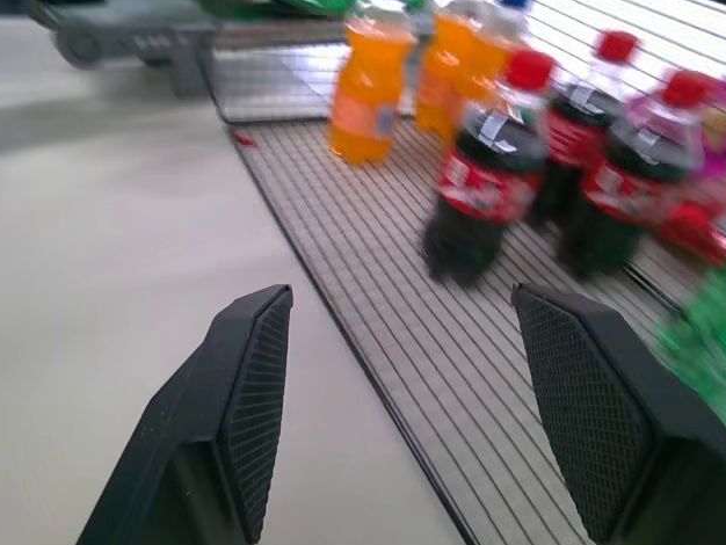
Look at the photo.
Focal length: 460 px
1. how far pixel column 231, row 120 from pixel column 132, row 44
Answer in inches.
About 4.3 inches.
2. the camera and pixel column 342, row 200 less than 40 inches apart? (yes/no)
Yes.
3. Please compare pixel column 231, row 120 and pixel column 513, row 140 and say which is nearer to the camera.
Pixel column 513, row 140.
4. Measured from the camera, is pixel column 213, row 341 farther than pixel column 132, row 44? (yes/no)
No.
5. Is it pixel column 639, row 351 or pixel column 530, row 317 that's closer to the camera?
Pixel column 639, row 351.
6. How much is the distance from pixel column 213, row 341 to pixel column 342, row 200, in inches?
About 13.4 inches.
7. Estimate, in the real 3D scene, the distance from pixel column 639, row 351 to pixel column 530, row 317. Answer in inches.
About 1.1 inches.
